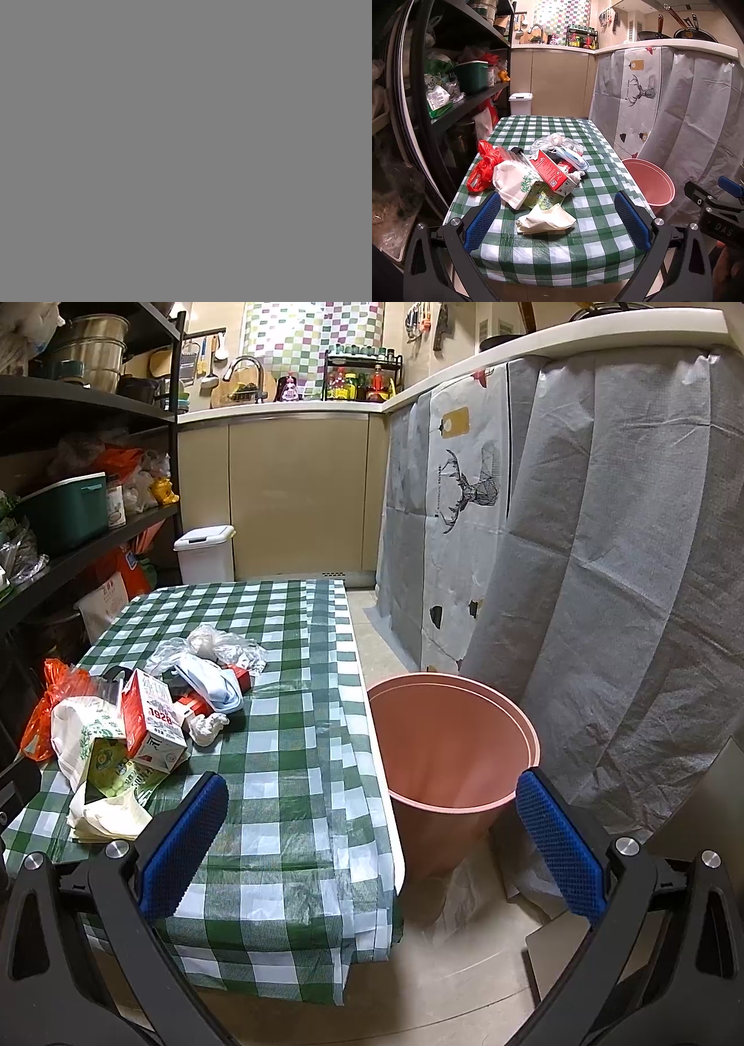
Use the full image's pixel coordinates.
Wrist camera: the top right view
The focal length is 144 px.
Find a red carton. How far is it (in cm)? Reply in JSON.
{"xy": [551, 172], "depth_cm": 29.5}
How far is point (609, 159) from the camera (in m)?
0.455
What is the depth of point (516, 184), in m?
0.267
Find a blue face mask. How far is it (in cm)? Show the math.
Position in the image: (574, 159)
Edges: (555, 146), (587, 168)
Size in pixels = √((587 - 555)² + (168 - 146)²) = 39 px
Actual size ≈ 10.6 cm
Depth = focal length · actual size / size in pixels = 144 · 10.6 / 39 = 39.1 cm
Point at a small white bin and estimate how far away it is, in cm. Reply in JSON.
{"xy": [521, 103], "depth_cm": 111.1}
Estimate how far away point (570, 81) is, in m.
1.293
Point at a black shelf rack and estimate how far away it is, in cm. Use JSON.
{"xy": [465, 103], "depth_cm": 40.2}
